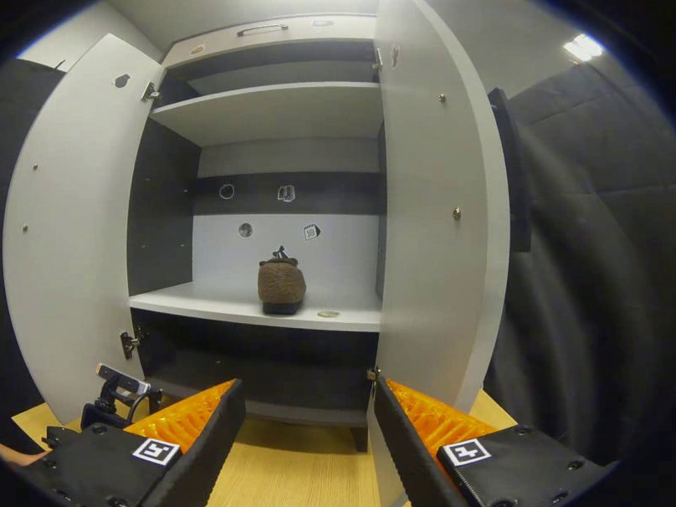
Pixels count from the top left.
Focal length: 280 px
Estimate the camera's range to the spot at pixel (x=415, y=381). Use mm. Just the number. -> 199
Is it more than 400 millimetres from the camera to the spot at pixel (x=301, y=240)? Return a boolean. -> true
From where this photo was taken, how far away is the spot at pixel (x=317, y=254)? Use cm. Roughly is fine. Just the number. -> 66
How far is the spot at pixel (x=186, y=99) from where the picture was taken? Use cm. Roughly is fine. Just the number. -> 50
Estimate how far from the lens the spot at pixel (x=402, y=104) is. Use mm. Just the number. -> 266
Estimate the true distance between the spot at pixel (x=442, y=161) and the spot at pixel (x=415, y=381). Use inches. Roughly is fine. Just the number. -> 8
